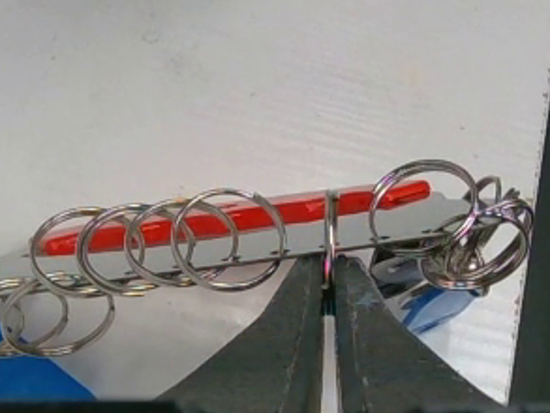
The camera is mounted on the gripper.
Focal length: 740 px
(1) Say how far the spot at (x=177, y=87) is from the spot at (x=111, y=269). Use metres.
Solution: 0.099 m
(2) Can you estimate how far the spot at (x=547, y=164) is from the spot at (x=203, y=237) in metres?
Solution: 0.144 m
(3) distance camera the spot at (x=113, y=137)
Use metres.
Solution: 0.245 m
(4) which is nearer, the spot at (x=111, y=269) or the spot at (x=547, y=164)
Solution: the spot at (x=111, y=269)
(5) Determine whether the spot at (x=177, y=87) is located at a distance greater than 0.4 m from the camera. Return a boolean.
Solution: false
(6) How far does the camera sit from the spot at (x=203, y=237) in metres?
Solution: 0.166 m
